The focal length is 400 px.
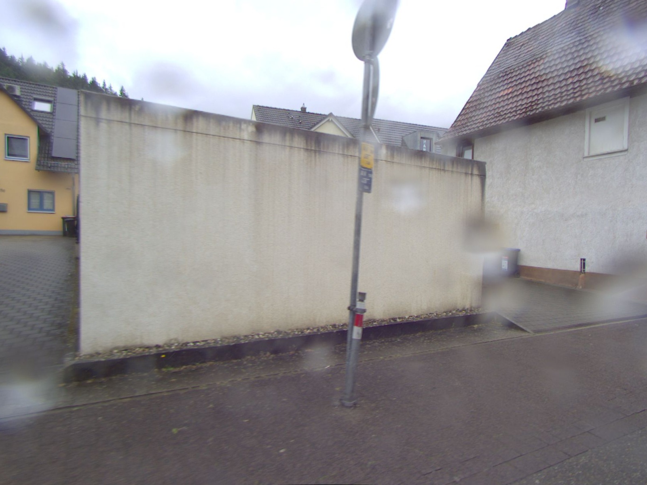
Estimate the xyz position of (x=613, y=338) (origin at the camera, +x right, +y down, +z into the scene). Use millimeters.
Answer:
(4342, 1378, 5877)

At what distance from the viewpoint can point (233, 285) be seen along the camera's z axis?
4.61 metres

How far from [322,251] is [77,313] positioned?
3.34 meters

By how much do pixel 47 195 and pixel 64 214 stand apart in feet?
6.93

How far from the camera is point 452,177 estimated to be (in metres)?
6.44

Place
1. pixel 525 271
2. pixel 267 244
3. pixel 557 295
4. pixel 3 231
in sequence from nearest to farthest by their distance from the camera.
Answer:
pixel 267 244
pixel 557 295
pixel 525 271
pixel 3 231

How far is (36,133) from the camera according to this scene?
73.6ft

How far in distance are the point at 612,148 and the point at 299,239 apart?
32.0ft

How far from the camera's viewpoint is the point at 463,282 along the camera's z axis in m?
6.69

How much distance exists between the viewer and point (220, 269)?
4.56 m

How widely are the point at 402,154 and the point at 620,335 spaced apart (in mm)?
4377

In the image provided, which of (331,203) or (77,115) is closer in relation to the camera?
(77,115)

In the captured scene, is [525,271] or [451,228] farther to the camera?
[525,271]

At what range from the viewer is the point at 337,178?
528 centimetres

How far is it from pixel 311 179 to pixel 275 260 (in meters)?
1.11

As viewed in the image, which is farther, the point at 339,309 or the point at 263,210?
the point at 339,309

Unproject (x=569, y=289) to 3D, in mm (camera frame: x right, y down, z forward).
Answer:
(6973, 1294, 11132)

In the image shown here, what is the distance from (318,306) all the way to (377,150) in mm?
2265

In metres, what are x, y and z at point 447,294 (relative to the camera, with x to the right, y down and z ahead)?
(2.05, 0.83, 6.54)

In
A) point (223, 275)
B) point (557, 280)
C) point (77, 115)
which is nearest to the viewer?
point (77, 115)

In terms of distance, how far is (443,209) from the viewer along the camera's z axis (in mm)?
6372

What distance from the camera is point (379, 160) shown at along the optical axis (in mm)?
5687

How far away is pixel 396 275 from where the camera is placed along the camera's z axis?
5893 millimetres
